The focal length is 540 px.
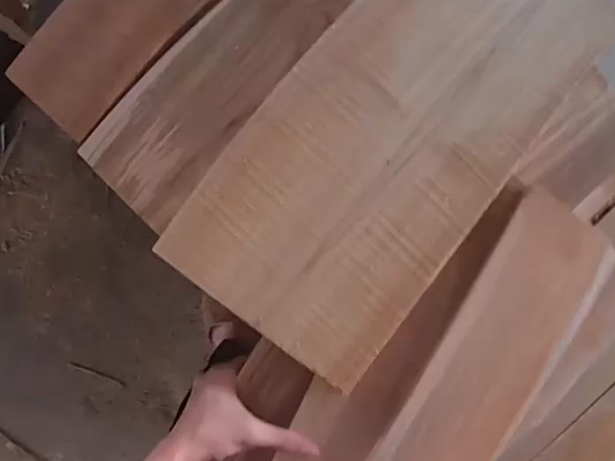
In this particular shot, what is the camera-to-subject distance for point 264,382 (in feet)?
1.68

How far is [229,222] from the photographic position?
49.5cm

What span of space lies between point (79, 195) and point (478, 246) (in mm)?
1006

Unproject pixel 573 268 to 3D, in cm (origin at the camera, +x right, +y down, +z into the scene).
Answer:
(26.7, 2.9, 50.1)

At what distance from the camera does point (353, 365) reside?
0.48 metres

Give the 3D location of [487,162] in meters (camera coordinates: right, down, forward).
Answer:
(0.166, -0.069, 0.490)

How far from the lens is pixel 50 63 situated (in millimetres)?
552

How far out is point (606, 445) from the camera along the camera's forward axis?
2.028 feet

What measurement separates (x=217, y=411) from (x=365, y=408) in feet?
0.47

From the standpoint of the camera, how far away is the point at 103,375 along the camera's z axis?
47.61 inches

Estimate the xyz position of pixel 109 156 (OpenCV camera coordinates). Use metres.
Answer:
(-0.210, -0.086, 0.552)

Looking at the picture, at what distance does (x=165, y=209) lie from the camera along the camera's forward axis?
55.7cm

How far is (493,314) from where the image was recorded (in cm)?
49.1

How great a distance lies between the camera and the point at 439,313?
52.6cm
